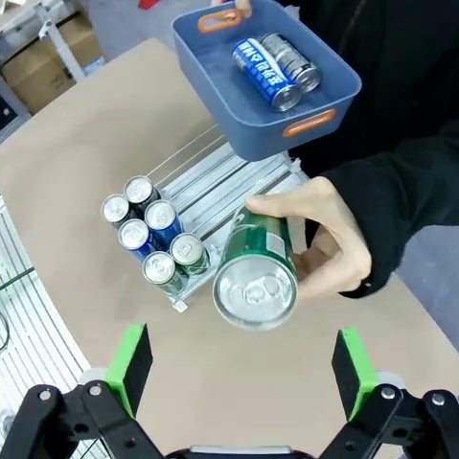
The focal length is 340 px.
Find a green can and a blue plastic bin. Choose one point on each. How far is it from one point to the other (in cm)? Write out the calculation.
Green can: pixel (161, 270), depth ≈ 52.8 cm
Blue plastic bin: pixel (259, 131), depth ≈ 41.0 cm
Gap across the image ≈ 23.2 cm
Depth gap = 52.8 - 41.0 = 11.8 cm
Total distance = sqrt(gap across the image^2 + depth gap^2) = sqrt(23.2^2 + 11.8^2) = 26.0 cm
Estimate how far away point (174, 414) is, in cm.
59.3
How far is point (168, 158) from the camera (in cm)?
74.6
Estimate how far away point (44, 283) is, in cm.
67.4
